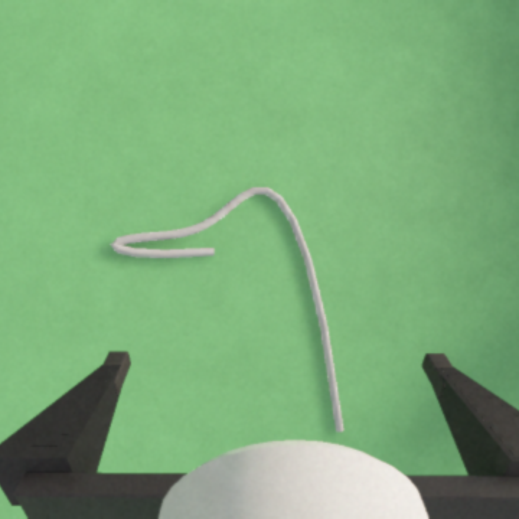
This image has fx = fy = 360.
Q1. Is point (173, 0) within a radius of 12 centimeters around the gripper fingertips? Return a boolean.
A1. false

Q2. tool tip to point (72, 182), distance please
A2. Point (72, 182) is located 17.2 centimeters from the end effector's fingertips.

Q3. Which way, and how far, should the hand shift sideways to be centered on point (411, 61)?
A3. Lining my fingers up with point (411, 61) takes a sideways move of 11.8 centimeters to the right.

